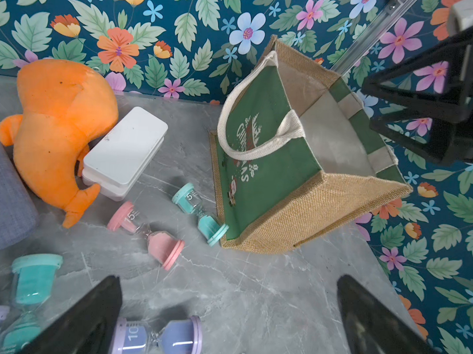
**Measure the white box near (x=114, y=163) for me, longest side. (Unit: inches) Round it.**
5

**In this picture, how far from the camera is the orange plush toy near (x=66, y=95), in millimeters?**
293

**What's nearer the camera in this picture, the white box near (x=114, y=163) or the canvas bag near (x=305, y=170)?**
canvas bag

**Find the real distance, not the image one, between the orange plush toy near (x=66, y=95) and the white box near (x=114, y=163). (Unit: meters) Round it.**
0.10

